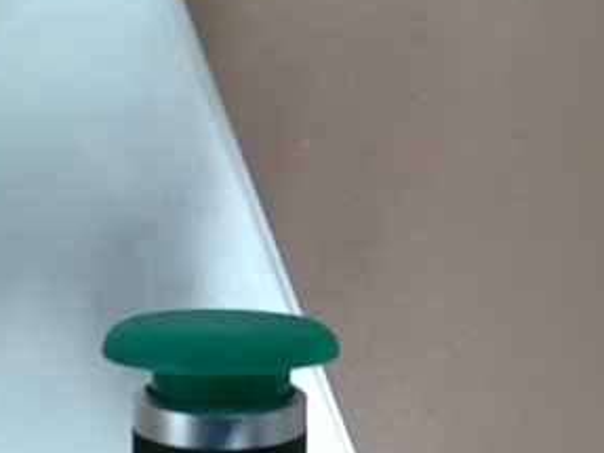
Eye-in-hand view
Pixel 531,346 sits 35 cm from the camera.
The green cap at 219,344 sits 13 cm from the camera.
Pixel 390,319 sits 34 cm from the camera.
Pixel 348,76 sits 35 cm from the camera.
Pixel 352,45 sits 35 cm from the camera.
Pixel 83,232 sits 28 cm from the camera.
